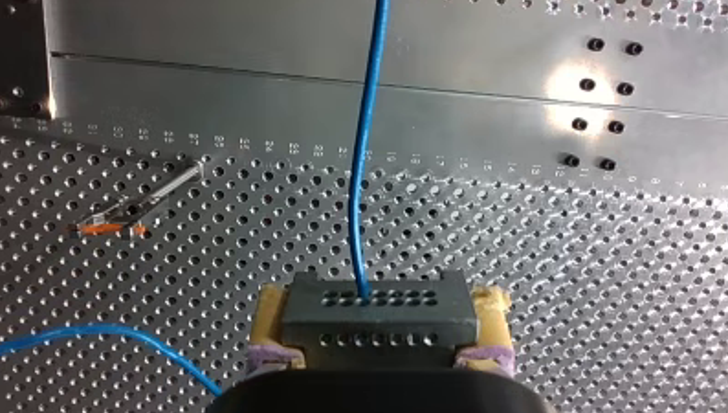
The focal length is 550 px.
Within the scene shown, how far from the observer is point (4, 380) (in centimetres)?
51.2

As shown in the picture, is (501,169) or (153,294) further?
(153,294)

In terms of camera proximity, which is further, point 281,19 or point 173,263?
point 173,263

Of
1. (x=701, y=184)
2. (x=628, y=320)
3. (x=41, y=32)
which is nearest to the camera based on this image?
(x=41, y=32)

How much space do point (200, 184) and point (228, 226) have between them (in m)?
0.042

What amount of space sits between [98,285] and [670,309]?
50.5 cm

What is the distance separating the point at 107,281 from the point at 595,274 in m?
0.425

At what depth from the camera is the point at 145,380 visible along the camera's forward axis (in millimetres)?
512

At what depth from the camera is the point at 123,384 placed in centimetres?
51.2

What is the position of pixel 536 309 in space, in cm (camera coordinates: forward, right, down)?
(49.0, 15.4, 9.2)

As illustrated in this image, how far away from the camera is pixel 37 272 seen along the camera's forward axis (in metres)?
0.482

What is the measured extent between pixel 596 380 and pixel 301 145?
0.346 meters

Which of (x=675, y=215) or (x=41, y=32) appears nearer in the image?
(x=41, y=32)

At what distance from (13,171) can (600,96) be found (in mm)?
476

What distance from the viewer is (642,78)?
0.434m

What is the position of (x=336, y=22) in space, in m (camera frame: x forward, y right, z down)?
(0.425, -0.021, -0.139)

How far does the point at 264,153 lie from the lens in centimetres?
45.3

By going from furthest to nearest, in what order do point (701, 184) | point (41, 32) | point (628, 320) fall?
point (628, 320)
point (701, 184)
point (41, 32)

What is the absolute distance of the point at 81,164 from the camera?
0.456 meters

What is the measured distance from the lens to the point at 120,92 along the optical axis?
17.36 inches

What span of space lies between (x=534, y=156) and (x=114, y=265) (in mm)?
369

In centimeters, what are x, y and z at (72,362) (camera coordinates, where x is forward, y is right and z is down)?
(50.9, -26.7, 14.3)

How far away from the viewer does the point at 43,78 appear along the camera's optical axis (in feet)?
1.423
